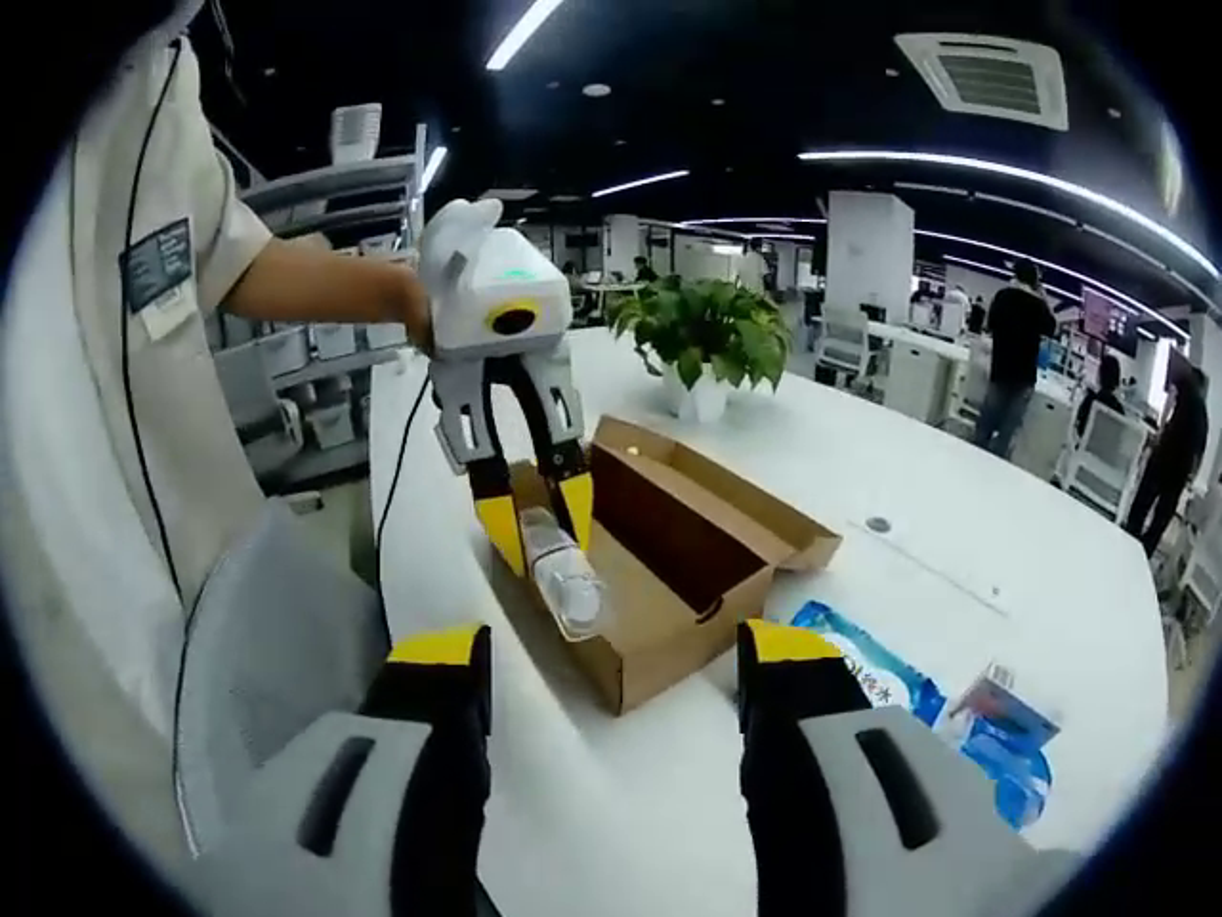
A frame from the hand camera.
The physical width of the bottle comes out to 1.0 inches.
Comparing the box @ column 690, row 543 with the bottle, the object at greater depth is the box.
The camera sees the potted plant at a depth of 27.7 inches.
